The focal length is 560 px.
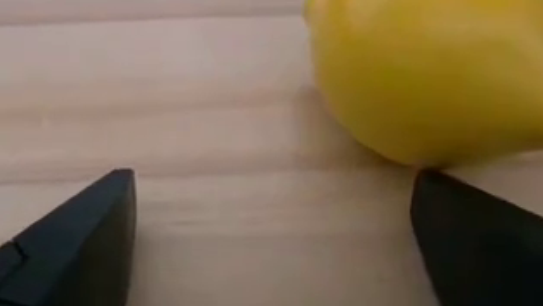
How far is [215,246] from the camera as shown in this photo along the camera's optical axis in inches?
3.99

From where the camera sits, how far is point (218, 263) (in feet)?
0.33

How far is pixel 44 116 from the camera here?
0.12 meters

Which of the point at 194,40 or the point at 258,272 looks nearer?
the point at 258,272

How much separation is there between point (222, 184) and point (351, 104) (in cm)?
2.9

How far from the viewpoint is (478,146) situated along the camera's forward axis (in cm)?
9.6

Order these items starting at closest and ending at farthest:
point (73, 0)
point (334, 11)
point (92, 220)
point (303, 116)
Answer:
point (92, 220) < point (334, 11) < point (303, 116) < point (73, 0)

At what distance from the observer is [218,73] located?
0.13 m

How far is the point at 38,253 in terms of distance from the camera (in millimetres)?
70

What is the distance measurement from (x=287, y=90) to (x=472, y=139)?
1.75 inches

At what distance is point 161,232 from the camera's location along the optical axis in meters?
0.10

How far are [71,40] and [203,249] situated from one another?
6.8cm

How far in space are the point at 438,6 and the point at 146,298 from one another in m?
0.07

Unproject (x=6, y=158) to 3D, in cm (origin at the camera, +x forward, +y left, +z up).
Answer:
(11.1, 5.5, -0.1)

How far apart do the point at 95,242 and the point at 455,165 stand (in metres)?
0.07

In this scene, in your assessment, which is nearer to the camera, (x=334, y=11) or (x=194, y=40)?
(x=334, y=11)

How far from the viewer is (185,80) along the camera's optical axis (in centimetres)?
12.8

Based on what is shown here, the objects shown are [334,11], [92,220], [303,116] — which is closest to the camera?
[92,220]

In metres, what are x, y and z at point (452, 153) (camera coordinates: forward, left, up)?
(0.100, -0.030, 0.000)

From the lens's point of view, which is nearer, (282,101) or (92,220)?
(92,220)

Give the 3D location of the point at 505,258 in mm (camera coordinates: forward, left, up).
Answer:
(85, -33, -15)

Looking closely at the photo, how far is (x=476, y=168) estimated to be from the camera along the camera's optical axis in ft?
0.38
